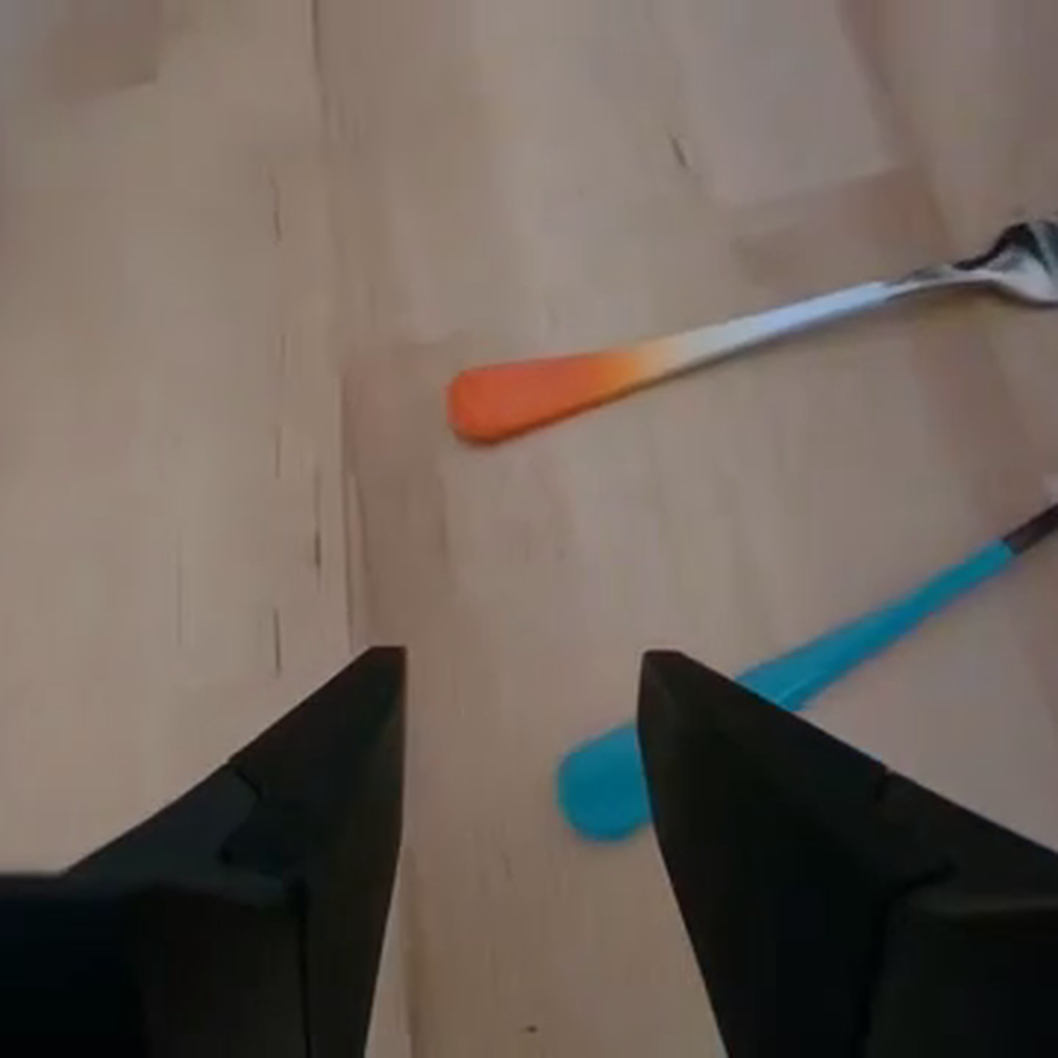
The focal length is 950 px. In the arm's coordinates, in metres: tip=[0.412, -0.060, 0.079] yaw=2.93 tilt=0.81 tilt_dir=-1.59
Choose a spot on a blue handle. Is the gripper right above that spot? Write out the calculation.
Blue handle: pixel (601, 774)
Where the gripper would land: (590, 813)
Offset right in the picture: about 0.002 m
Offset up in the picture: about 0.008 m
Picture right, in the arm's axes = (cos(yaw), sin(yaw)) = (cos(2.93), sin(2.93)) = (-0.978, 0.210)
Picture up, in the arm's axes = (-sin(yaw), cos(yaw)) = (-0.210, -0.978)
Move = offset right * picture right + offset up * picture up = 0.002 * (-0.978, 0.210) + 0.008 * (-0.210, -0.978) = (-0.004, -0.007) m
Target = tip + move = (0.412, -0.060) + (-0.004, -0.007) = (0.408, -0.067) m
Length of the move = sqrt((-0.004)^2 + (-0.007)^2) = 0.008 m
Lined up (within 0.02 m)? 0.008 < 0.02, so yes
